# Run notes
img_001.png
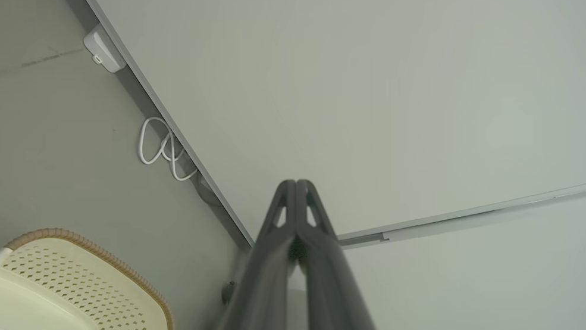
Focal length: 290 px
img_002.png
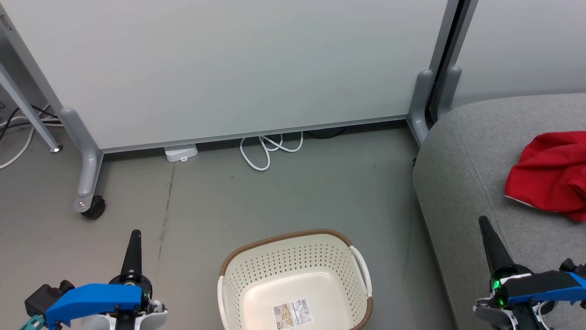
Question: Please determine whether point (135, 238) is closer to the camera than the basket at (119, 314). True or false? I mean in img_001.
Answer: False.

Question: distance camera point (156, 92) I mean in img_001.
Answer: 28.3 inches.

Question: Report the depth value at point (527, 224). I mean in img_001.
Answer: 31.4 inches.

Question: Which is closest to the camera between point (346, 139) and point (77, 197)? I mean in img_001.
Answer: Point (77, 197).

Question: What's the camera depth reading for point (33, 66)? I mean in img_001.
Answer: 21.2 inches.

